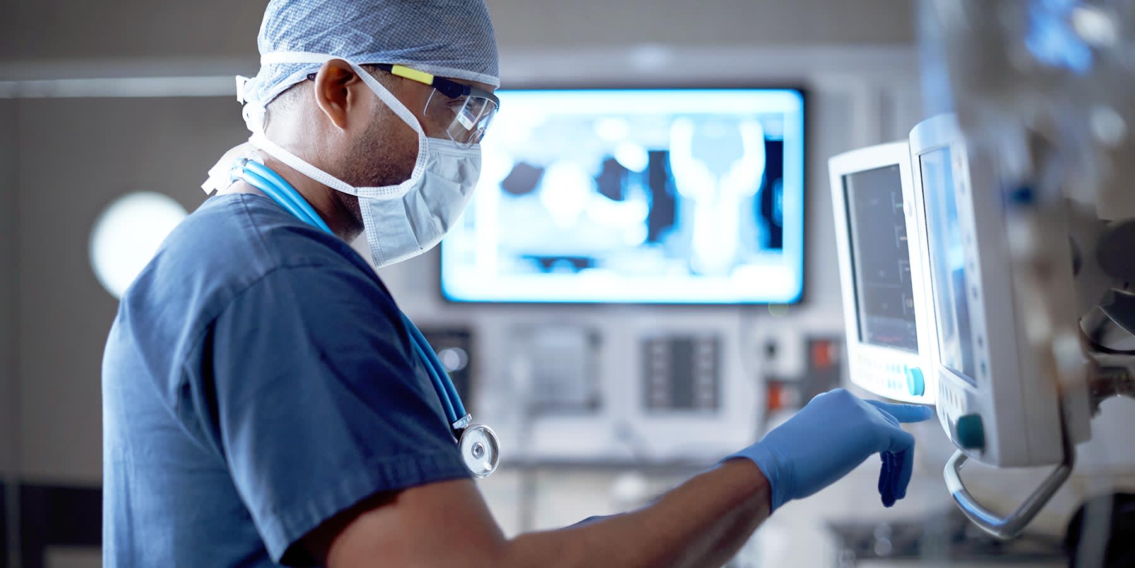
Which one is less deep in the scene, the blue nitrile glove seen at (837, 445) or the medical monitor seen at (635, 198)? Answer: The blue nitrile glove is closer.
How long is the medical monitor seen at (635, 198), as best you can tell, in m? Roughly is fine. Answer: Estimated 0.70 m.
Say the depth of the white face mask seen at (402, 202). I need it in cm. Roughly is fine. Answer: 107 cm.
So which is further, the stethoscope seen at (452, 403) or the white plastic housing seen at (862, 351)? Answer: I think the white plastic housing.
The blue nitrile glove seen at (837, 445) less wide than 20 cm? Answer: Yes.
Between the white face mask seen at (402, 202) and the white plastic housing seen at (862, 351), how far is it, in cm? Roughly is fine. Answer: Roughly 53 cm.
